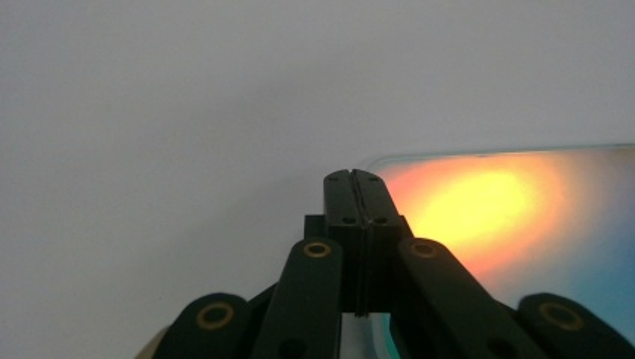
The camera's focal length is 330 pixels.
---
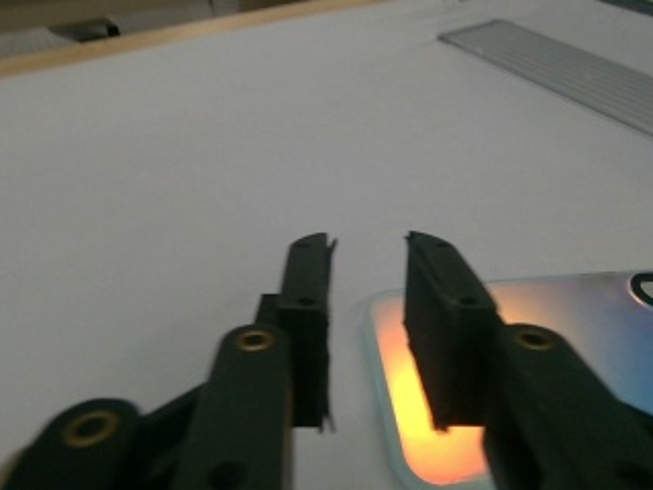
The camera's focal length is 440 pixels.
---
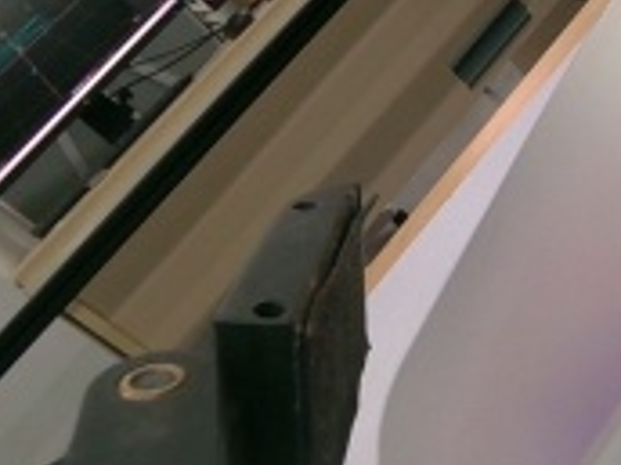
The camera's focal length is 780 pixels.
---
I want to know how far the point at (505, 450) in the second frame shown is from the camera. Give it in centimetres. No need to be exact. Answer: Roughly 7 cm
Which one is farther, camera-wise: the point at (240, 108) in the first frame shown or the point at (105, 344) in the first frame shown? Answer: The point at (240, 108) in the first frame shown
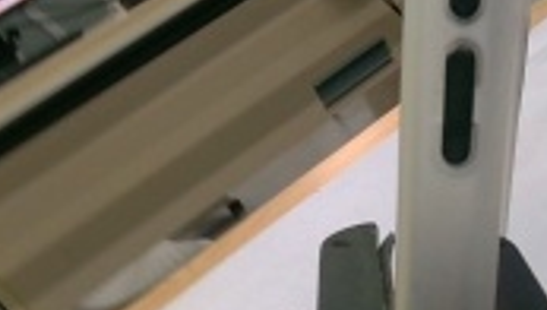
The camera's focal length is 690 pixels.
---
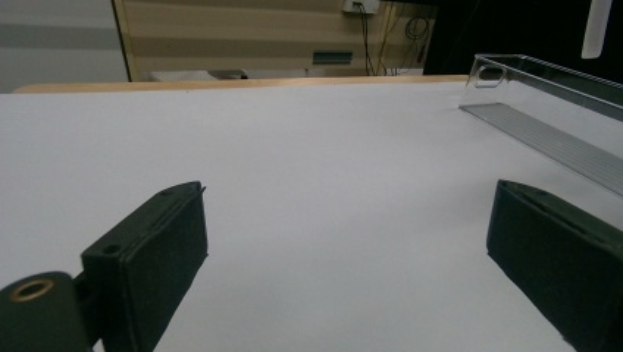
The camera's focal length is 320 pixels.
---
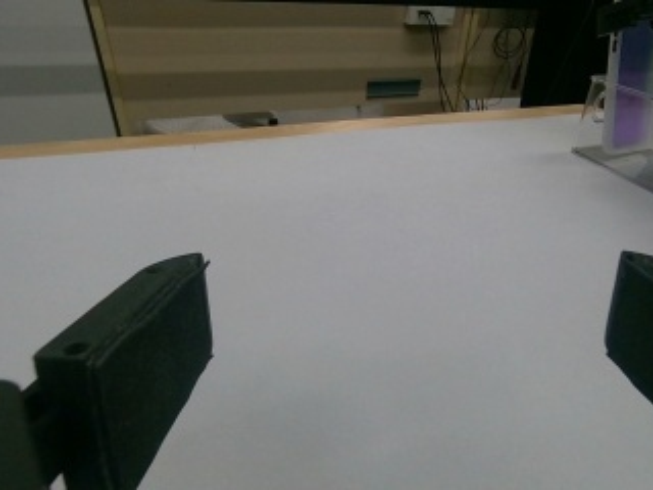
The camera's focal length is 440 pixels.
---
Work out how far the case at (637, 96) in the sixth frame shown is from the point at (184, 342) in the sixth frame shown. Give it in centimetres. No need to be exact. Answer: Roughly 44 cm
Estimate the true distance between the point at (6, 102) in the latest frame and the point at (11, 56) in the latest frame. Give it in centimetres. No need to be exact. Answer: Roughly 12 cm
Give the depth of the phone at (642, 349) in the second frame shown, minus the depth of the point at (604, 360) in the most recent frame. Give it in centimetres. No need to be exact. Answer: -3 cm
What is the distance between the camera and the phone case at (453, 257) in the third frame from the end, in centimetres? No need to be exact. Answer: Roughly 7 cm
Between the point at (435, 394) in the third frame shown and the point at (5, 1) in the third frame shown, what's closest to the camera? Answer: The point at (435, 394) in the third frame shown
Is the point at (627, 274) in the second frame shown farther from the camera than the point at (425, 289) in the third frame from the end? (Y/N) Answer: Y
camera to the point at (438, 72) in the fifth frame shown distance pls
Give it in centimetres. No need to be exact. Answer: Roughly 147 cm
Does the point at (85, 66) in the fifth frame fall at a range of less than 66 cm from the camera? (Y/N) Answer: N
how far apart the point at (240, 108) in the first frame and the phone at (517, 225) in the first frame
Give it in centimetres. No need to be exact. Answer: Roughly 12 cm
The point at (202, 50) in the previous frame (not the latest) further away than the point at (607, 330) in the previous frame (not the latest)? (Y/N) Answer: Y
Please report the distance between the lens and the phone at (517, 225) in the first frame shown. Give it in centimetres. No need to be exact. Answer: Roughly 11 cm
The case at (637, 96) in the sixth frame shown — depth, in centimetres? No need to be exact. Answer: Roughly 37 cm
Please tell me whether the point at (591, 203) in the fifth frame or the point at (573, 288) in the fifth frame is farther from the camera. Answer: The point at (591, 203) in the fifth frame
